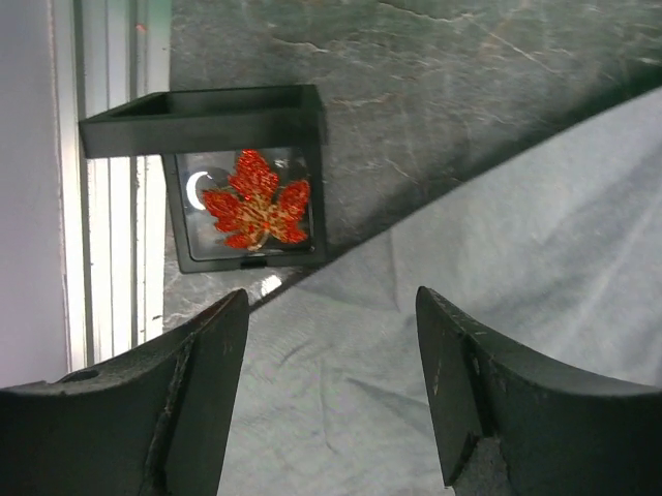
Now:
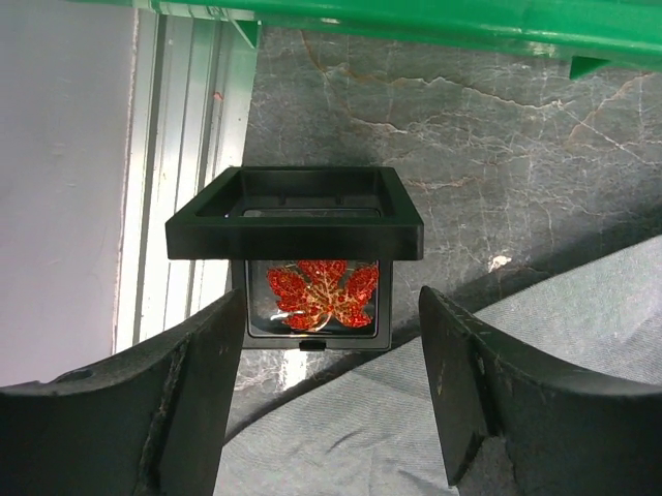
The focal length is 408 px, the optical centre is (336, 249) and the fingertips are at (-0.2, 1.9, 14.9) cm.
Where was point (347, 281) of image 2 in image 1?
[279, 197]
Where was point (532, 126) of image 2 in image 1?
[445, 39]
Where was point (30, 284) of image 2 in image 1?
out of view
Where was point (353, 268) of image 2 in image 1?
[285, 185]
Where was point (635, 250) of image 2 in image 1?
[541, 149]
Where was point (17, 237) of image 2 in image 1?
out of view
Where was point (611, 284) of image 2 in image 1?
[524, 186]
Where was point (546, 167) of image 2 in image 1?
[462, 80]
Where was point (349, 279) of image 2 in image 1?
[281, 195]
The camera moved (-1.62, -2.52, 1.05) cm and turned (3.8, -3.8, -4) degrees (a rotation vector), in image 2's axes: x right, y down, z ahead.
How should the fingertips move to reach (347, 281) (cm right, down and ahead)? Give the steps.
In image 1: (279, 197)
Lens distortion: small
Corrected for the turn = (279, 197) rotated by (-3.8, 3.8, 4) degrees = (309, 222)
Shift in y = 222 − 281 = -59 px
Pixels from centre = 222 − 249 = -27 px
Depth = (focal length × move down − pixels from centre × move ahead) / shift = (408 × (-2.52) − (-27) × 1.05) / (-59) = (-1028.16 − (-28.35)) / (-59) = -999.81 / (-59) = 16.9 cm
Right of the camera = (x − centre x) × depth / focal length = (347 − 336) × 16.9 / 408 = 0.5 cm
Down from the camera = (y − centre y) × depth / focal length = (281 − 249) × 16.9 / 408 = 1.3 cm
From the fingertips = (right, down, depth) − fingertips = (0.5, 1.3, 16.9) − (-0.2, 1.9, 14.9) = (0.7, -0.6, 2.0) cm
If I closed now, would that point be between the fingertips? no
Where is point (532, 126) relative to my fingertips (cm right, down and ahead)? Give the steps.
In image 1: (445, 39)
Lens distortion: small
Corrected for the turn = (445, 39) rotated by (-3.8, 3.8, 4) degrees = (484, 77)
Shift in y = 77 − 126 = -49 px
Pixels from centre = 77 − 249 = -172 px
Depth = (focal length × move down − pixels from centre × move ahead) / shift = (408 × (-2.52) − (-172) × 1.05) / (-49) = (-1028.16 − (-180.6)) / (-49) = -847.56 / (-49) = 17.3 cm
Right of the camera = (x − centre x) × depth / focal length = (532 − 336) × 17.3 / 408 = 8.3 cm
Down from the camera = (y − centre y) × depth / focal length = (126 − 249) × 17.3 / 408 = -5.2 cm
From the fingertips = (right, down, depth) − fingertips = (8.3, -5.2, 17.3) − (-0.2, 1.9, 14.9) = (8.5, -7.1, 2.4) cm
If I closed now, would that point be between the fingertips? no
